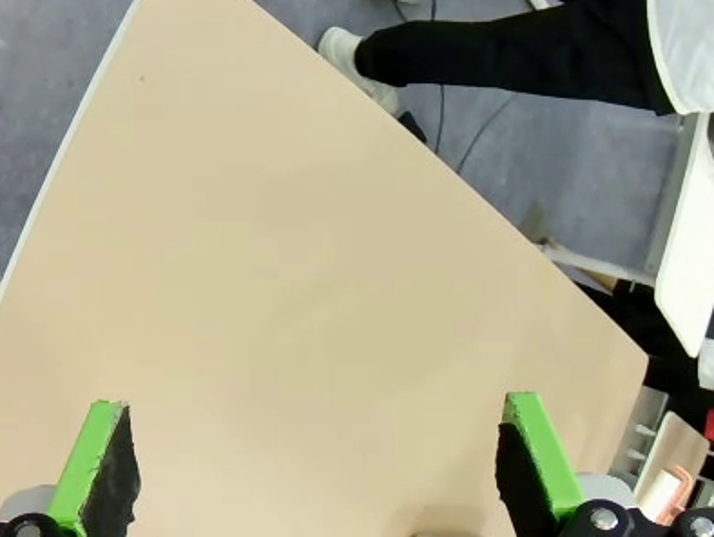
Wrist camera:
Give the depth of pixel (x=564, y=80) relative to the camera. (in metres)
1.142 m or so.

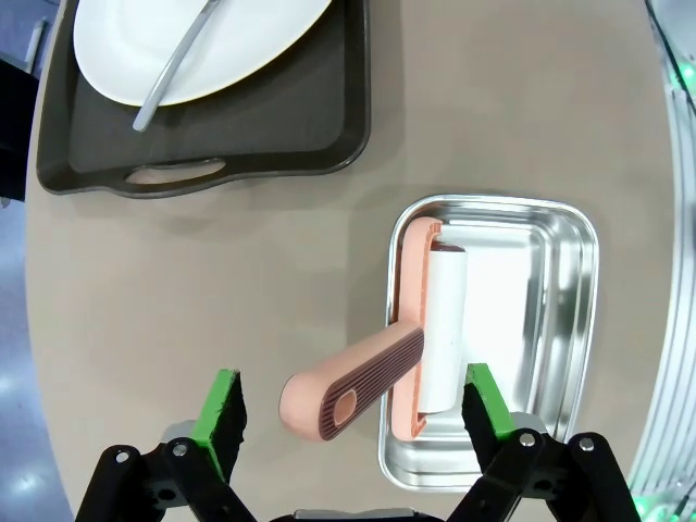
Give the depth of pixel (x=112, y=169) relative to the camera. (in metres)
0.278 m or so.

